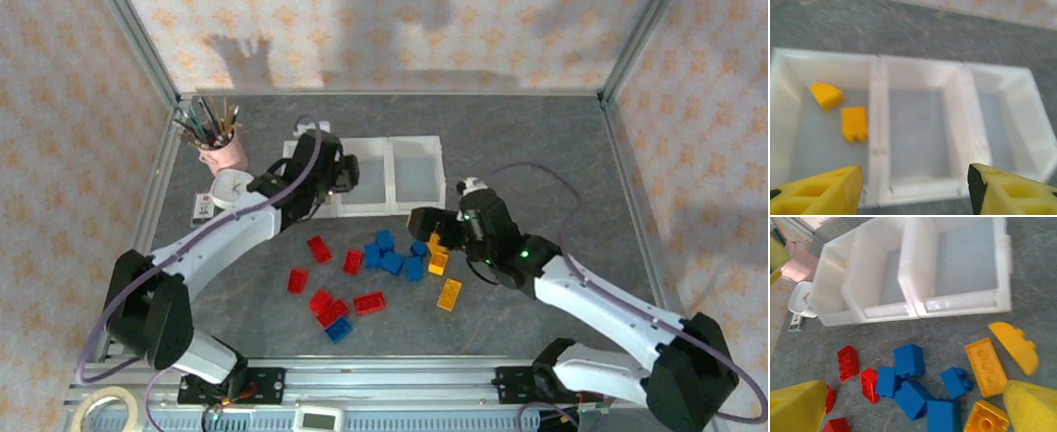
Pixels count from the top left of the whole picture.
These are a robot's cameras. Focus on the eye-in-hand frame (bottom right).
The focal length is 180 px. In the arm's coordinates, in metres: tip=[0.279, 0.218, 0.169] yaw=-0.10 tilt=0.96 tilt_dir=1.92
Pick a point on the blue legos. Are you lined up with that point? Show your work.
Blue legos: pixel (913, 396)
Going straight down, the gripper lands at: (980, 390)
Offset right in the image ≈ -0.080 m
Offset up in the image ≈ -0.006 m
Image right, in the arm's axes = (cos(yaw), sin(yaw)) = (cos(-0.10), sin(-0.10)) = (0.995, -0.100)
Image up, in the arm's axes = (-sin(yaw), cos(yaw)) = (0.100, 0.995)
Move = offset right × image right + offset up × image up = -0.080 × (0.995, -0.100) + (-0.006) × (0.100, 0.995) = (-0.080, 0.002) m
Goal = tip + move = (0.279, 0.218) + (-0.080, 0.002) = (0.199, 0.220) m
Length of the move = √((-0.080)² + 0.002²) = 0.080 m
Lined up (within 0.02 m)? 0.080 ≥ 0.02, so no
